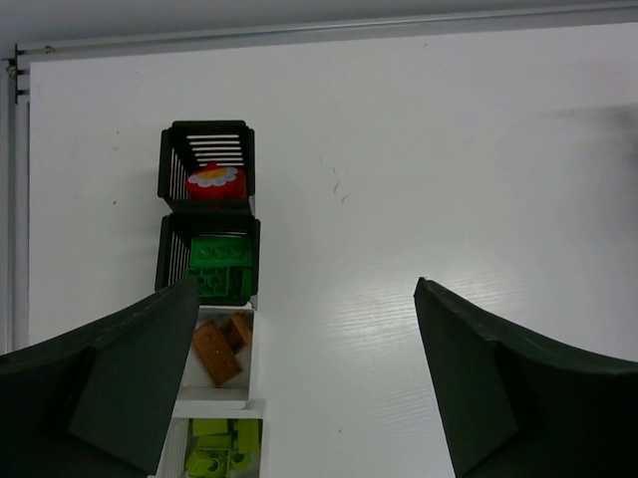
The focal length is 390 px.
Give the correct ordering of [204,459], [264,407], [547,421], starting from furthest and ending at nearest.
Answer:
1. [264,407]
2. [204,459]
3. [547,421]

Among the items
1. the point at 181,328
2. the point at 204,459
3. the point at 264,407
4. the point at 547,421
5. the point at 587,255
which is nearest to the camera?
the point at 547,421

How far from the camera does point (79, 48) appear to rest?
49.1cm

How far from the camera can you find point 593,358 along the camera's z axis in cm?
7.2

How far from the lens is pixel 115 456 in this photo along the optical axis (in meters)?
0.091

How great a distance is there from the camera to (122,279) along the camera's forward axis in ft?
1.391

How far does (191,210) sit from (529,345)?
31.1 cm

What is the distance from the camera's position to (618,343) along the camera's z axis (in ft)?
1.528

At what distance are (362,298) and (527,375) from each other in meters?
0.380

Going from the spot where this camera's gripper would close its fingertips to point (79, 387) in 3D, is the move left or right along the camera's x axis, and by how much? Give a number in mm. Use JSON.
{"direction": "left", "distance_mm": 42}

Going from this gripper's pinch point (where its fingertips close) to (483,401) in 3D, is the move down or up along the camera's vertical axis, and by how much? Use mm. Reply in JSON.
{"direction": "down", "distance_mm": 18}

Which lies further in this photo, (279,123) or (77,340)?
(279,123)

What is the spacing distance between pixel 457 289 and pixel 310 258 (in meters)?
0.178

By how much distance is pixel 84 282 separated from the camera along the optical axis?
1.373 ft

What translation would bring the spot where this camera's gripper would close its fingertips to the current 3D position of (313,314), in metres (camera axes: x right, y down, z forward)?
(-0.004, 0.065, 0.287)

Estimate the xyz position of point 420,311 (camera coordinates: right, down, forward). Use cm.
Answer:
(3.6, 2.7, 14.5)

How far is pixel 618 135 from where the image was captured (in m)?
0.547

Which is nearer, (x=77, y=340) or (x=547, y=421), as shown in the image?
(x=547, y=421)

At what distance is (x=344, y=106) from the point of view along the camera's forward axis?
0.511 metres

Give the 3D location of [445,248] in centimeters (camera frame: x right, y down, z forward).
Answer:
(14.9, 1.1, 47.4)

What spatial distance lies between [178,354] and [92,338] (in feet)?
0.144

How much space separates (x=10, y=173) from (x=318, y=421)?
1.450ft

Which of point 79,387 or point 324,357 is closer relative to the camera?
point 79,387

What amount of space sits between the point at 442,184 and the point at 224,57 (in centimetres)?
32.8

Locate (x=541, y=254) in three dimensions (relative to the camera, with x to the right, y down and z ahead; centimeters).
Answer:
(27.4, 1.9, 48.6)

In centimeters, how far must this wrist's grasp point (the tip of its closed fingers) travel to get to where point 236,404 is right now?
20.4

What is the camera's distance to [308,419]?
0.408 m
